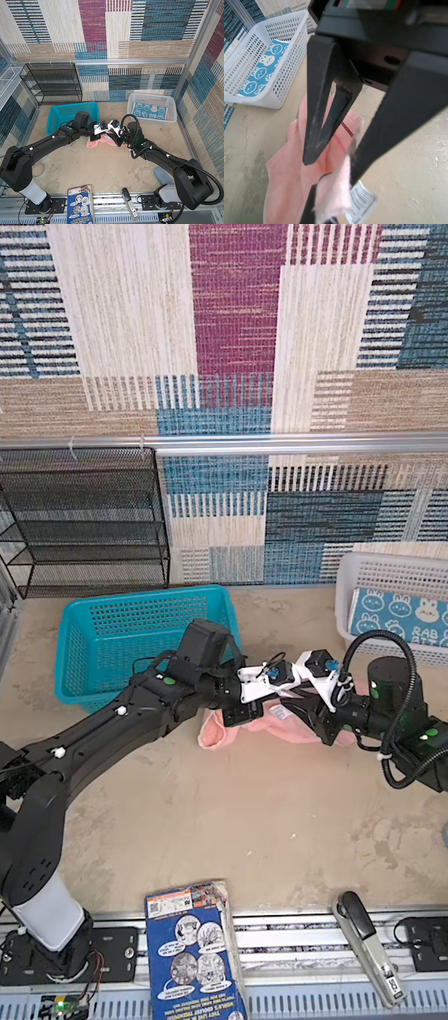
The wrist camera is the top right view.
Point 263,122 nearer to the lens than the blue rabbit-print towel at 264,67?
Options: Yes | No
Yes
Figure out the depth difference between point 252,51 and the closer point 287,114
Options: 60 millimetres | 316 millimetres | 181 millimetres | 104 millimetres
104 millimetres
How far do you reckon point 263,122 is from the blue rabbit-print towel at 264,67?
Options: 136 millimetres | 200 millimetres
200 millimetres
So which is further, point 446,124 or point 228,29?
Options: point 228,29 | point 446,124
point 228,29
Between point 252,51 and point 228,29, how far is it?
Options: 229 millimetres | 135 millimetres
135 millimetres
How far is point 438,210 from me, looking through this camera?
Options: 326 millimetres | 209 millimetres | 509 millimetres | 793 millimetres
209 millimetres
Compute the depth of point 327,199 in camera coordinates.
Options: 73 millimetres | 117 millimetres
73 millimetres
